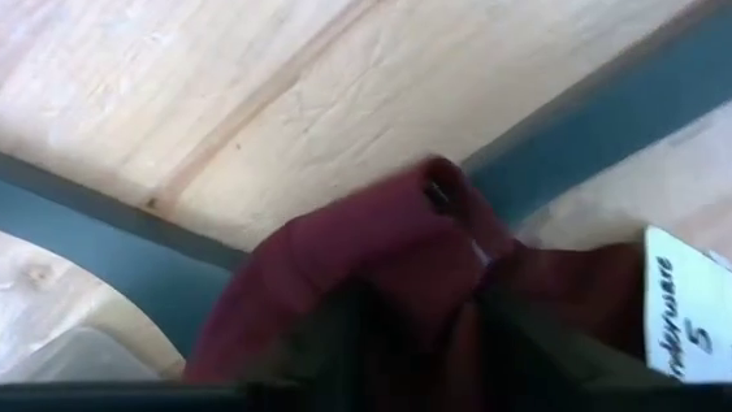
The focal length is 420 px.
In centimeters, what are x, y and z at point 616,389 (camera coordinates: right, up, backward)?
(3.2, -2.3, -5.2)

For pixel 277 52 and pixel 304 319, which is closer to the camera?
pixel 304 319

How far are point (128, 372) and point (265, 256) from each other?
9.0 centimetres

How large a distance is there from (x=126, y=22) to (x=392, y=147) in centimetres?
7.4

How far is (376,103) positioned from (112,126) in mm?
75

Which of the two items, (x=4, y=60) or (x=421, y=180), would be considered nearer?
(x=421, y=180)

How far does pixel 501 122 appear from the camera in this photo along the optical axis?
10.5 centimetres

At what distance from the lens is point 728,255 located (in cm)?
11.0

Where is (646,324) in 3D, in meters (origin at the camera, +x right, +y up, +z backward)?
(0.066, -0.028, -0.096)

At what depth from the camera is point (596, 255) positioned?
4.37 inches

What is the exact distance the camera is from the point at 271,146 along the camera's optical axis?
11.6 cm

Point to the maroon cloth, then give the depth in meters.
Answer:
[436, 193], 0.098 meters

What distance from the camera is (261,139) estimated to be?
0.377 feet

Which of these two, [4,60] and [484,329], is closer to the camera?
[484,329]

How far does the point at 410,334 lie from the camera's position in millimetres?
98

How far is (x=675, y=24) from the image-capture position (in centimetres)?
9.1

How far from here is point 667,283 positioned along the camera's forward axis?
102 millimetres

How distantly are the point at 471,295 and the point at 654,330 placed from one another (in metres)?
0.045

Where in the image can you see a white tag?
[698, 324]
